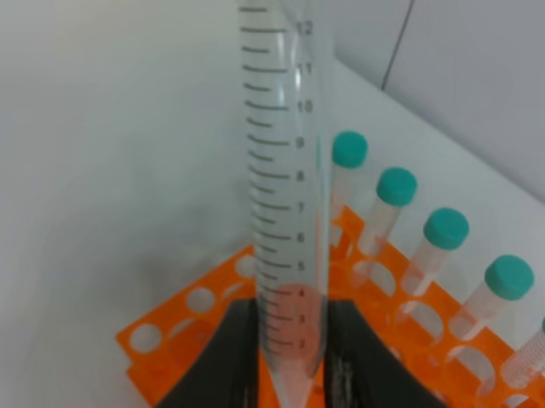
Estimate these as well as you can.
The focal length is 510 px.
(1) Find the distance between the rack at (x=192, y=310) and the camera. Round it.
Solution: 11 inches.
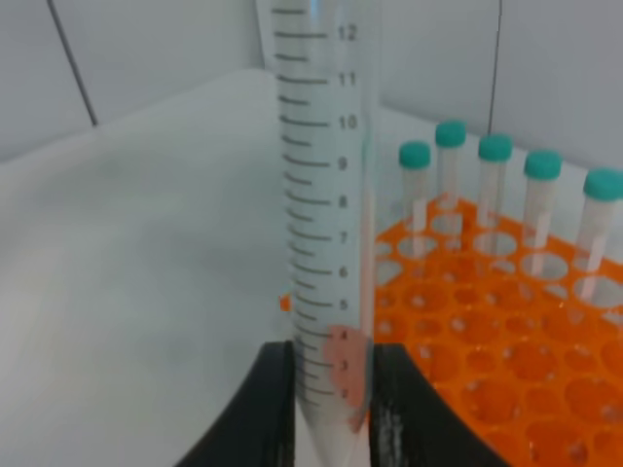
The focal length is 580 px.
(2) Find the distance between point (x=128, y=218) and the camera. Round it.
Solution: 22 inches.
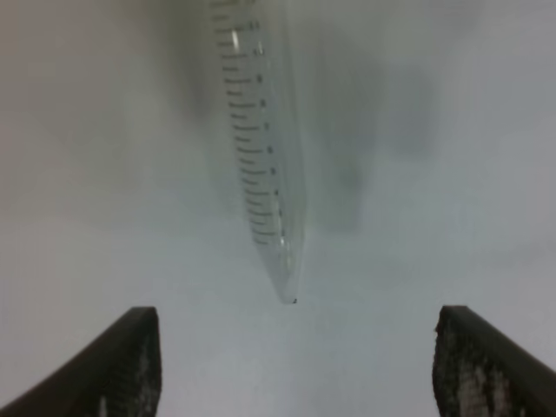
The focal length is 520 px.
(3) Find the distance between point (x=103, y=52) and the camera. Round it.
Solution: 6 inches.
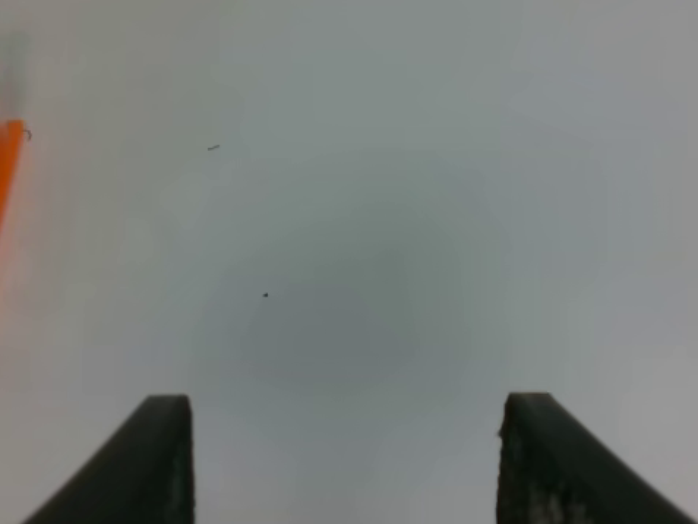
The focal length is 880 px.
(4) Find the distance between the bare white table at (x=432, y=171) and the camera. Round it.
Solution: 20 inches.
